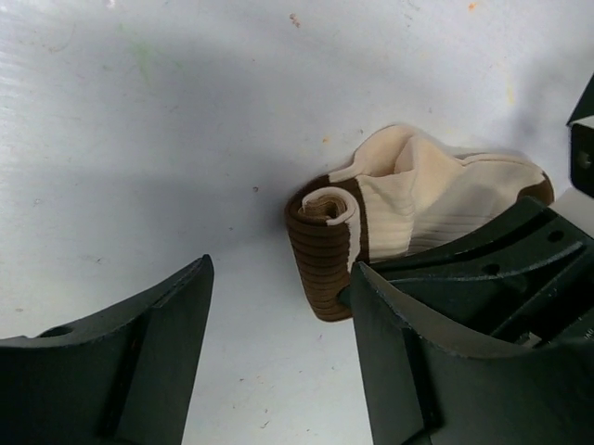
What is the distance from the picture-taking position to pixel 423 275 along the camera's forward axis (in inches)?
7.63

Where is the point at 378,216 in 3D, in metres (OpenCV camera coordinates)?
(0.047, -0.005, 0.208)

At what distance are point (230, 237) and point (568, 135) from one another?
11.29 inches

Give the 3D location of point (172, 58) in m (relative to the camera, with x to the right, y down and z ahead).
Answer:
(-0.047, -0.063, 0.137)

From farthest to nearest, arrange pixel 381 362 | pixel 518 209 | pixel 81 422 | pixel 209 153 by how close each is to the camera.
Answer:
pixel 518 209 > pixel 209 153 > pixel 381 362 > pixel 81 422

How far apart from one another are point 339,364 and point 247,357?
0.083 m

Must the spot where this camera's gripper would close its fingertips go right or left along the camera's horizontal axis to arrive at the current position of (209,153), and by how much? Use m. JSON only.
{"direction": "left", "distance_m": 0.032}

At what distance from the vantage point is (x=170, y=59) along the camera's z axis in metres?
0.137

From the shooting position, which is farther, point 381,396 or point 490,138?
point 490,138

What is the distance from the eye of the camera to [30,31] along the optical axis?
115 millimetres

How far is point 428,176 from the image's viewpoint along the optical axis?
0.213 meters

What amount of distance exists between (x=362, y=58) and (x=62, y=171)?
0.140m

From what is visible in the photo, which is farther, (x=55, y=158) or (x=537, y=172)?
(x=537, y=172)

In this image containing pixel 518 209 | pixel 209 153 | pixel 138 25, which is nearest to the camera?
pixel 138 25

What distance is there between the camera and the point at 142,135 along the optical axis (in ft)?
0.470

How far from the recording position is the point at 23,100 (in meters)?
0.122

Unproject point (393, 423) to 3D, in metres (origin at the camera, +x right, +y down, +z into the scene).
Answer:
(0.023, 0.047, 0.085)

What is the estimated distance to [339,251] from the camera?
0.596ft

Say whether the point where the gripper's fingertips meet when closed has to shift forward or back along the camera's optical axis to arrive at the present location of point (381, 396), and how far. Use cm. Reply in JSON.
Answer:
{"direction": "back", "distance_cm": 5.3}

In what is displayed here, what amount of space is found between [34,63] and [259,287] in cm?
14.0

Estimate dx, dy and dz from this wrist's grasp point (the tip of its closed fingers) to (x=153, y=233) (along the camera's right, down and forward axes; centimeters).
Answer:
(-5.8, -1.4, 1.3)

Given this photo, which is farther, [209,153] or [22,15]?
[209,153]

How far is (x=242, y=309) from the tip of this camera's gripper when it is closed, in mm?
67

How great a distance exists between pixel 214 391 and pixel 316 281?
3.89 inches

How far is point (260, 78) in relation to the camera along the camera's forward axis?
0.512 ft

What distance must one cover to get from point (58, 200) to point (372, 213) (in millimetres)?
151

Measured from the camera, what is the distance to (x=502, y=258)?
0.611 ft
